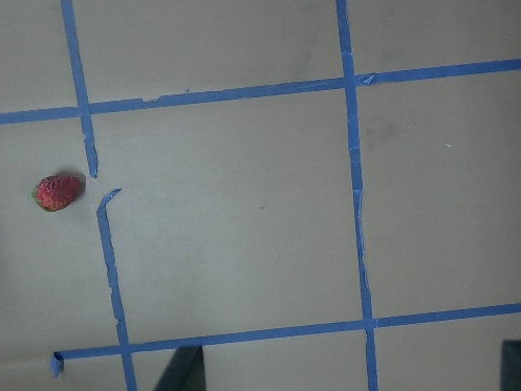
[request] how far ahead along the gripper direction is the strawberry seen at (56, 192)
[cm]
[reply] 27.3 cm
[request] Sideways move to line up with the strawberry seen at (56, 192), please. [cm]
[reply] 24.3 cm to the left
